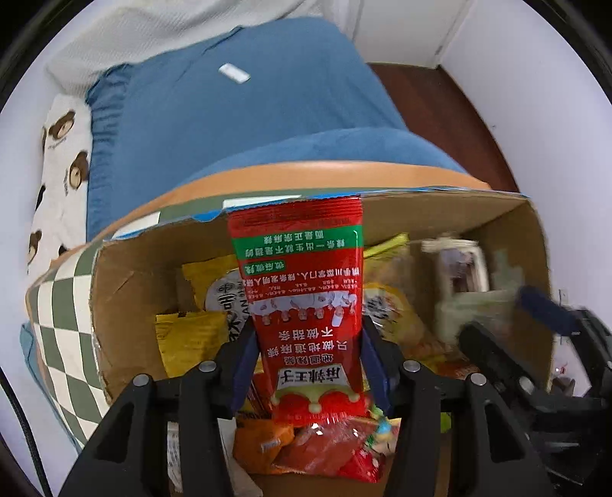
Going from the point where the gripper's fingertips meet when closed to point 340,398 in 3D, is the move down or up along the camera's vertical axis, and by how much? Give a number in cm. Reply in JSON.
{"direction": "down", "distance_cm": 3.2}

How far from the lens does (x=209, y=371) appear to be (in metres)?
0.070

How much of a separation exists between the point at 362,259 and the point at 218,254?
0.405 feet

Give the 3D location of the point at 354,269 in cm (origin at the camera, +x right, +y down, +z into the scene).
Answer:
(1.8, 0.4, 9.1)

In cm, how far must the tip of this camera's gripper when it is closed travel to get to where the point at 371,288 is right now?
6.5

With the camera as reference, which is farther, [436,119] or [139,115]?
[436,119]

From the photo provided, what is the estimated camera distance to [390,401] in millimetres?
62

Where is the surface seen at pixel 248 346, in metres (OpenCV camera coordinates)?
(-0.024, 0.035, 0.087)

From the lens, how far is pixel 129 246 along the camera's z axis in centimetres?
12.9

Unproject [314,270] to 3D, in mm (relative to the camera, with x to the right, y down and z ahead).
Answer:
(2, 5, 90)

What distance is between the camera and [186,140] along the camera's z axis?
601mm

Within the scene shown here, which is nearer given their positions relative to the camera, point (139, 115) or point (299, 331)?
point (299, 331)

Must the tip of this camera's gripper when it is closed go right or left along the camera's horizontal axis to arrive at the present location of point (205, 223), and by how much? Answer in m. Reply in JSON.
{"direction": "left", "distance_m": 0.055}

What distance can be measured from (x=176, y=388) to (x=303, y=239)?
0.242ft

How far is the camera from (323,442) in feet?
0.490

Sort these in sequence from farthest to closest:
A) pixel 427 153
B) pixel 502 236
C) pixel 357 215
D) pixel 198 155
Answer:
pixel 198 155, pixel 427 153, pixel 502 236, pixel 357 215

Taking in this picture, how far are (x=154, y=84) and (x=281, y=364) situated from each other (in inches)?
44.71

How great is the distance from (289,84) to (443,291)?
793 millimetres

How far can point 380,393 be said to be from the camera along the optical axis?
0.229 ft

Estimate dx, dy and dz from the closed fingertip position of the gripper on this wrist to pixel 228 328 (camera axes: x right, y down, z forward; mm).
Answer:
(-55, 14, 20)

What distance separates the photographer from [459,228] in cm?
18.2

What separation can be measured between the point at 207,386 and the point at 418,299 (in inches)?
7.14

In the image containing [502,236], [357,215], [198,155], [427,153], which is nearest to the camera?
[357,215]

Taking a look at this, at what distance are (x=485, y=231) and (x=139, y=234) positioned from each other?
28.4 centimetres

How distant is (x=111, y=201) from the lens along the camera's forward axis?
0.563m

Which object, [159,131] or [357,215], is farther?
[159,131]

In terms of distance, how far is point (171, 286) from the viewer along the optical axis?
0.650 ft
